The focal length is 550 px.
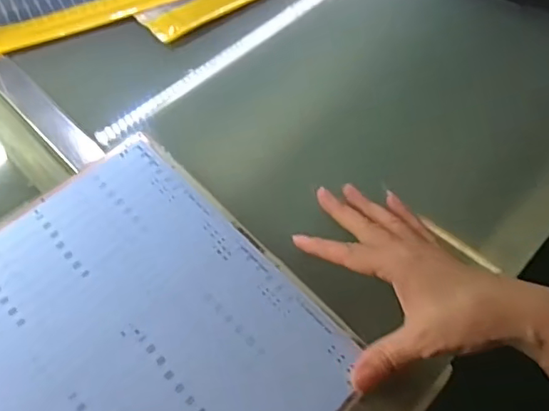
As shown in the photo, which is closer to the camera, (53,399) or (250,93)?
(53,399)

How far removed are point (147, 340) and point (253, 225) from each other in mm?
227

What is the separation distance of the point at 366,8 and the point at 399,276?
0.38 m

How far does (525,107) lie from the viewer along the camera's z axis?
582 millimetres

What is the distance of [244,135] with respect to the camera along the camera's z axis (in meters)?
0.64

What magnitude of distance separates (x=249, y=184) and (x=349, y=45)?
20.4cm

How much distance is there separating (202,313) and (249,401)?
6.7 centimetres

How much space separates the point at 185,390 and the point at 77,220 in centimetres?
15.4

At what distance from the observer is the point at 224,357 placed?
1.272ft

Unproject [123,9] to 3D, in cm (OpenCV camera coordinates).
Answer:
(-16.1, -20.9, 55.5)

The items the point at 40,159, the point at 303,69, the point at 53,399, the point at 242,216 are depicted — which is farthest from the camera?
the point at 303,69

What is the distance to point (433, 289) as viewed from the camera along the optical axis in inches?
14.84

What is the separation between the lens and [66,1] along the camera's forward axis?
1.815 ft

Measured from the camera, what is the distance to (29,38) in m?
0.52

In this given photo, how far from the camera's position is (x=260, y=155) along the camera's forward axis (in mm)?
622

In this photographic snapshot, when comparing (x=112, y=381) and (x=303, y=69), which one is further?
(x=303, y=69)

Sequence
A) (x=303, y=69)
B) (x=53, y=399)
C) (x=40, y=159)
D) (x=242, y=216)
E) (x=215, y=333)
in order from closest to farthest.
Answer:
(x=53, y=399)
(x=215, y=333)
(x=40, y=159)
(x=242, y=216)
(x=303, y=69)

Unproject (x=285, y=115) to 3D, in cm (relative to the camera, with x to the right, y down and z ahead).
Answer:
(1.0, -10.6, 63.9)

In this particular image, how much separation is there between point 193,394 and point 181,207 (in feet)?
0.47

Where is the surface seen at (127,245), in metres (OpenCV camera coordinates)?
(-0.114, 0.030, 0.415)

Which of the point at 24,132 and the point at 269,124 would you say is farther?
the point at 269,124

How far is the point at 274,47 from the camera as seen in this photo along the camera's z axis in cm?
67.9

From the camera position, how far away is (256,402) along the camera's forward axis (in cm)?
37.7
